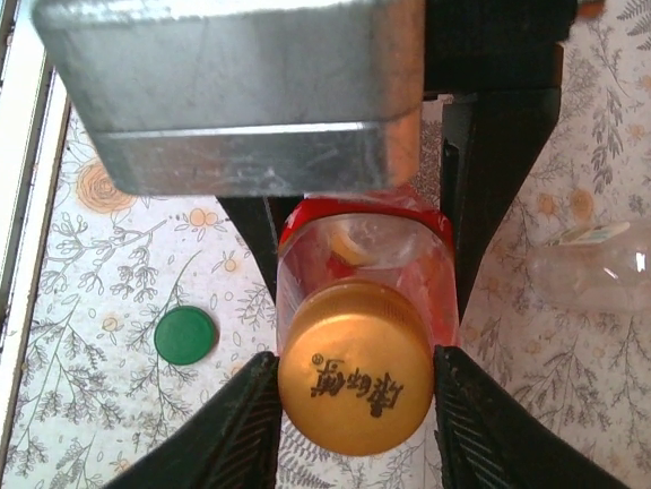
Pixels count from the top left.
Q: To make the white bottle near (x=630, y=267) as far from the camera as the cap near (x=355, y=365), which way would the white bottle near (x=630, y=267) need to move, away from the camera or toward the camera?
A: toward the camera
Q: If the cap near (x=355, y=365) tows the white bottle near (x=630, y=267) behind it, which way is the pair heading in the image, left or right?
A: left
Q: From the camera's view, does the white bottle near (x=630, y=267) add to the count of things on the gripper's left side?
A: no
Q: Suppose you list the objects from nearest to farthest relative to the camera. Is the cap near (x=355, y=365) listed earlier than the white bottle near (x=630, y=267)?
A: yes
